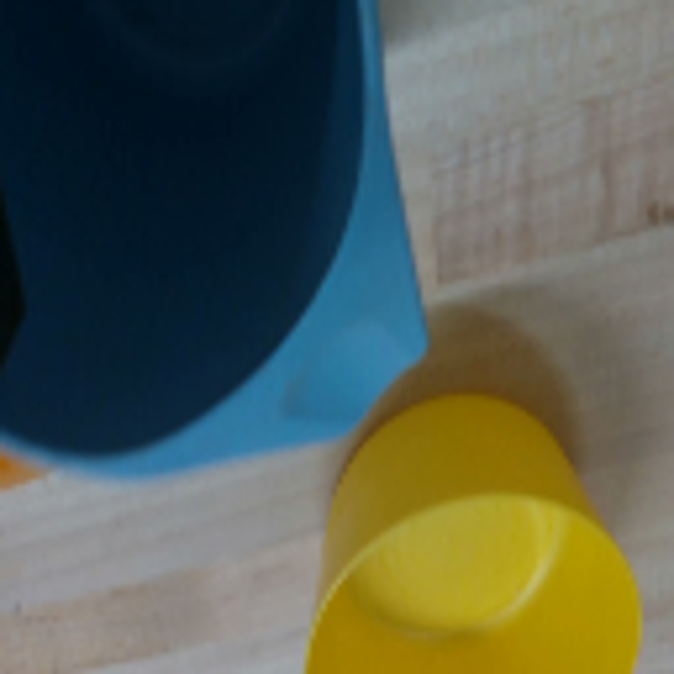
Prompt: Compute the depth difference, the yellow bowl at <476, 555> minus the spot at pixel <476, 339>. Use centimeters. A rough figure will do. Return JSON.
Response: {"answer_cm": 4}

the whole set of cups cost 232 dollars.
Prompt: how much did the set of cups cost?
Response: the set cost 232 dollars.

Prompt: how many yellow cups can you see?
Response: just one

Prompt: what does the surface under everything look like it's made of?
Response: it looks like light wood with visible grain.

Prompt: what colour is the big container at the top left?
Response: it's blue, with a very dark inside.

